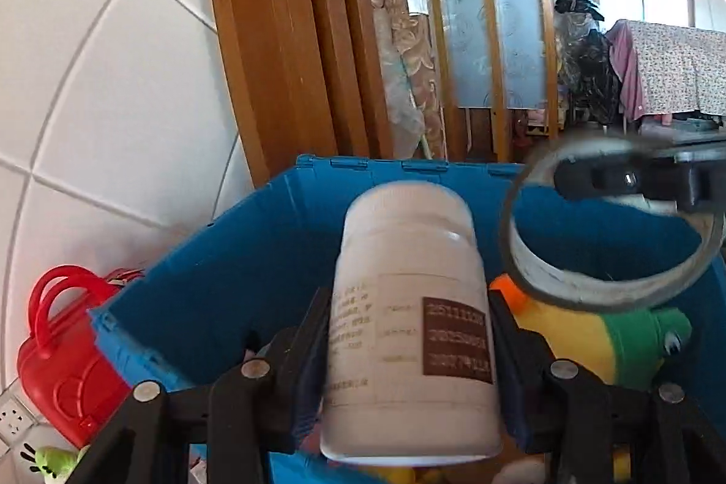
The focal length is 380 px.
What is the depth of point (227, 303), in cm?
45.0
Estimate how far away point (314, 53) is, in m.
0.773
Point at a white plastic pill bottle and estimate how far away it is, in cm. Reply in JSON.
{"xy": [412, 355], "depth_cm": 8.0}
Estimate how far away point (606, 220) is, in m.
0.410
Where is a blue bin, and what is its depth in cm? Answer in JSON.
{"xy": [248, 274], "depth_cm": 48.7}
